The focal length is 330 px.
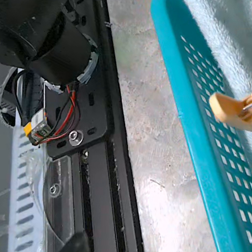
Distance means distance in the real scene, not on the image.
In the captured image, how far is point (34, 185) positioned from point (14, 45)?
0.144 meters

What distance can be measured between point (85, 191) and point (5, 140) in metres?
0.125

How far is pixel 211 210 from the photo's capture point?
0.586ft

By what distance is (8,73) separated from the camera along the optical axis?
1.491ft

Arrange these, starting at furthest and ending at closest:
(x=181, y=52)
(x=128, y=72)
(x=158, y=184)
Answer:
(x=128, y=72) > (x=158, y=184) > (x=181, y=52)

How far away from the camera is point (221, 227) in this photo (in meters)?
0.174

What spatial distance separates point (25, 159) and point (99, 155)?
3.57 inches

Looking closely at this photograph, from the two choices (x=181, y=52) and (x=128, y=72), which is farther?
(x=128, y=72)

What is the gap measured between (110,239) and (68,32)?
0.188 meters

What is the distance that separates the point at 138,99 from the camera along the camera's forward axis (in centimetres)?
35.8

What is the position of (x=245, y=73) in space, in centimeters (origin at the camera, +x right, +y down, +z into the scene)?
(7.0, -2.8, 18.2)

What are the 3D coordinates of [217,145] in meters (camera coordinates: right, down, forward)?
(0.057, 0.011, 0.200)

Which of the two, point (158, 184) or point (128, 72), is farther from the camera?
point (128, 72)

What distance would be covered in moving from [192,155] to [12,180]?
0.841 feet

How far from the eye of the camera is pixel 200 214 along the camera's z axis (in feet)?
0.951

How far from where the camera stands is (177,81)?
0.216m

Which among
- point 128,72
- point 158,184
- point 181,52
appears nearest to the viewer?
point 181,52

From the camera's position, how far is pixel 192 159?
0.192 metres

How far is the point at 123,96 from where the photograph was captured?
36.8cm

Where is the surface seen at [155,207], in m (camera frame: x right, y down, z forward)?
(0.029, 0.065, 0.311)

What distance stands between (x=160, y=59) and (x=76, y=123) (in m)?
0.109

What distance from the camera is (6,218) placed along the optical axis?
14.94 inches
